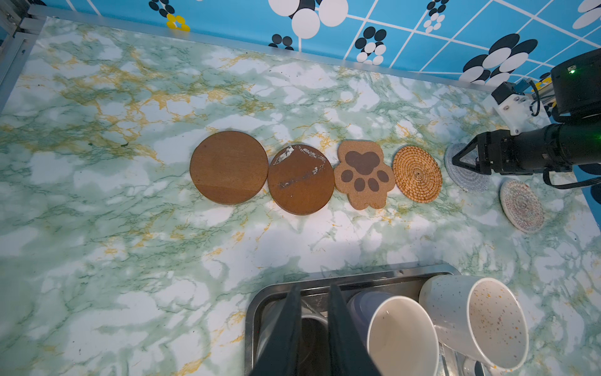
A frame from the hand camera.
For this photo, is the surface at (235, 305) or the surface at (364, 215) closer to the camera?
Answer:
The surface at (235, 305).
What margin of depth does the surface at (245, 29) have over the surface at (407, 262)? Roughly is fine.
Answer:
7 cm.
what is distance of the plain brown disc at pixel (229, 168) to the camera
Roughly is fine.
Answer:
32 cm.
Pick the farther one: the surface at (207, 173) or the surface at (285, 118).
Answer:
The surface at (285, 118).
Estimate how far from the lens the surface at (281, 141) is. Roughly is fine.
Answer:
36 cm.
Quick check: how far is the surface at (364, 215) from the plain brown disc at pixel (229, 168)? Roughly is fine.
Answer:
23 cm.
